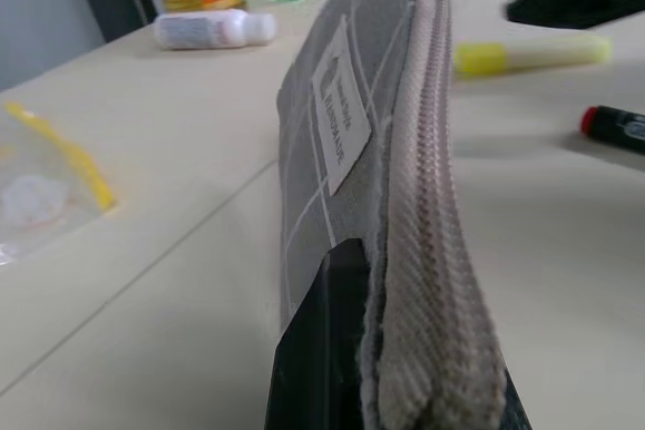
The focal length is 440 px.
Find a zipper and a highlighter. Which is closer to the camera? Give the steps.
Zipper: pixel (429, 204), depth ≈ 6.5 cm
Highlighter: pixel (533, 54), depth ≈ 33.1 cm
Depths: 6.5 < 33.1
Closer: zipper
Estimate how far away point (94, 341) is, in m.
0.203
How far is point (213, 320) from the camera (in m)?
0.200
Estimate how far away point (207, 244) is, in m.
0.242
